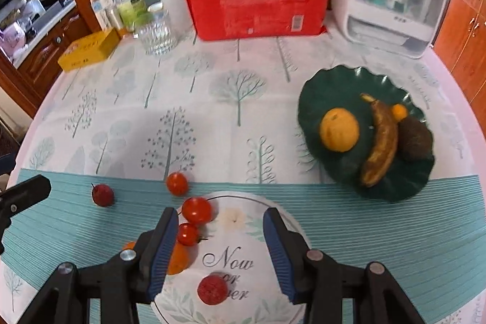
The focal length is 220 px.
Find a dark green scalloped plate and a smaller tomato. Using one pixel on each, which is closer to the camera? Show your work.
Dark green scalloped plate: at (338, 87), depth ≈ 30.9 cm
Smaller tomato: at (176, 183), depth ≈ 26.3 cm
Compare the depths: 26.3 < 30.9
Closer to the camera: smaller tomato
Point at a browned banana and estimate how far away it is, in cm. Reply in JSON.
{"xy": [384, 149], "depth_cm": 22.2}
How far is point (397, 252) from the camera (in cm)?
19.3
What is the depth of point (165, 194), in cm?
28.2
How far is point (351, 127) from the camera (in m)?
0.232
